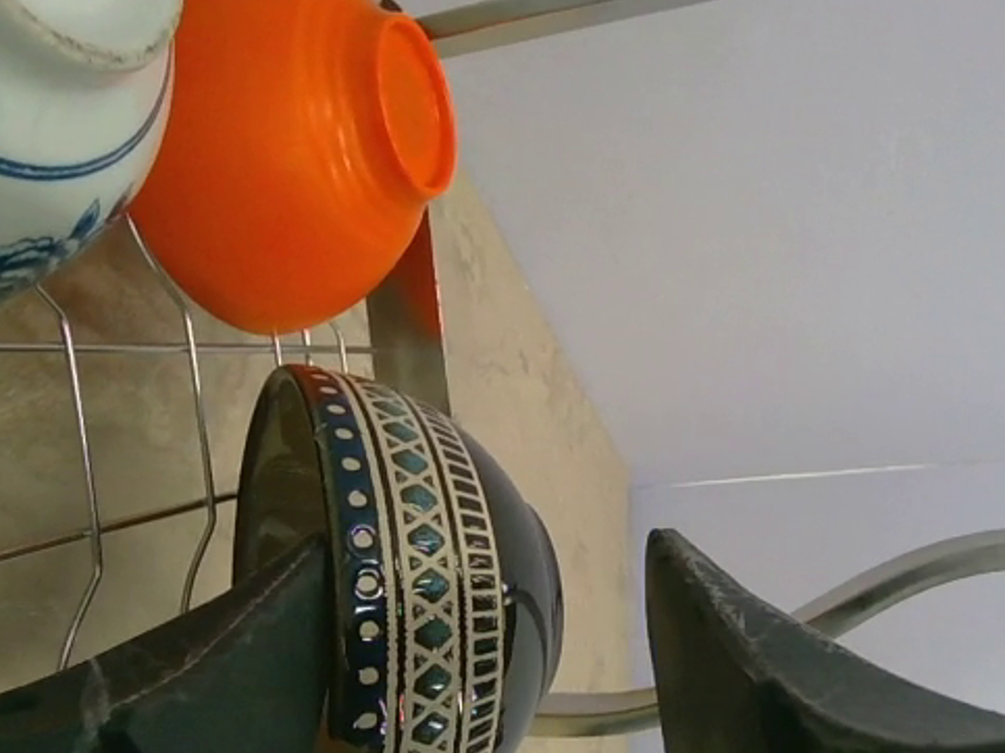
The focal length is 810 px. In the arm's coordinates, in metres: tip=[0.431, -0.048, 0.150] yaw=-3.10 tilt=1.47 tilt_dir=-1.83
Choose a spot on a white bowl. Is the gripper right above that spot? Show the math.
White bowl: pixel (17, 19)
Spot straight below the gripper: (494, 546)
Gap right in the image: about -0.087 m
Gap up in the image: about 0.049 m
Image right, in the arm's axes = (cos(yaw), sin(yaw)) = (cos(-3.10), sin(-3.10)) = (-0.999, -0.042)
Image up, in the arm's axes = (-sin(yaw), cos(yaw)) = (0.042, -0.999)
Move = gap right * image right + gap up * image up = -0.087 * (-0.999, -0.042) + 0.049 * (0.042, -0.999) = (0.089, -0.045) m
Target = tip + move = (0.431, -0.048) + (0.089, -0.045) = (0.520, -0.093) m
Distance to move = sqrt(0.089^2 + (-0.045)^2) = 0.100 m
Lined up (within 0.02 m)? 0.100 >= 0.02, so no
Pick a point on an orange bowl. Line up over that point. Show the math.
Orange bowl: pixel (304, 163)
Spot straight below the gripper: (494, 546)
Gap right in the image: about -0.009 m
Gap up in the image: about 0.095 m
Image right, in the arm's axes = (cos(yaw), sin(yaw)) = (cos(-3.10), sin(-3.10)) = (-0.999, -0.042)
Image up, in the arm's axes = (-sin(yaw), cos(yaw)) = (0.042, -0.999)
Move = gap right * image right + gap up * image up = -0.009 * (-0.999, -0.042) + 0.095 * (0.042, -0.999) = (0.013, -0.095) m
Target = tip + move = (0.431, -0.048) + (0.013, -0.095) = (0.444, -0.143) m
Distance to move = sqrt(0.013^2 + (-0.095)^2) = 0.096 m
Lined up already (within 0.02 m)? 0.096 >= 0.02, so no
